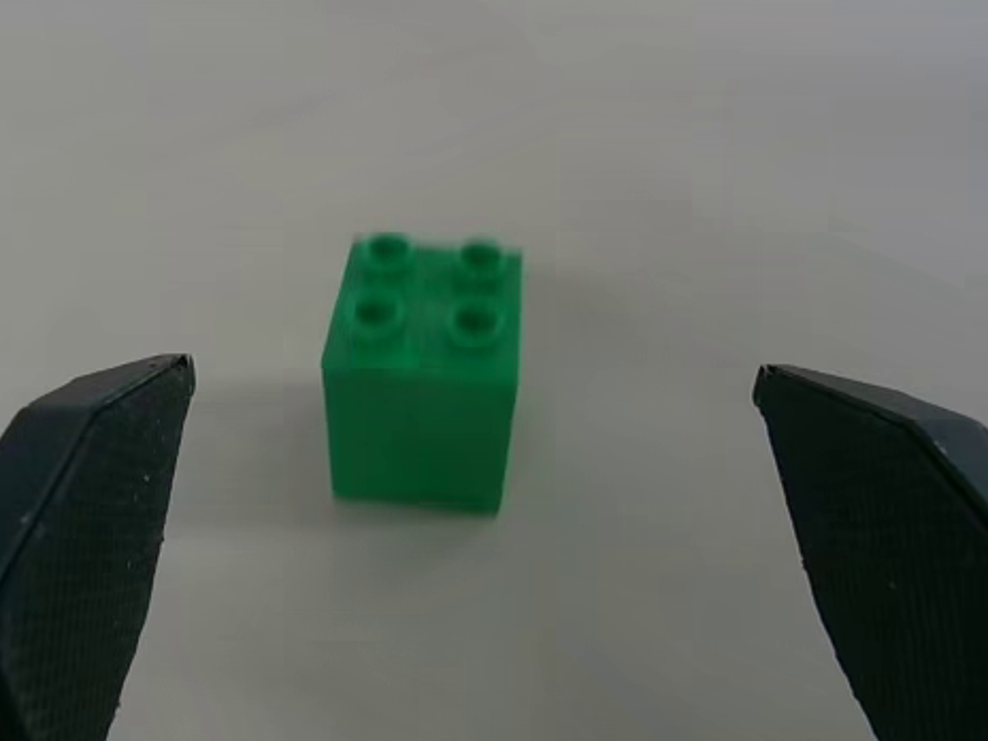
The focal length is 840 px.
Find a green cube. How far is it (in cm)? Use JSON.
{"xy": [422, 346], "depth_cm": 14.2}
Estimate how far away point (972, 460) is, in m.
0.070
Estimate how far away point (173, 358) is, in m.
0.097
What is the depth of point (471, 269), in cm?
15.2
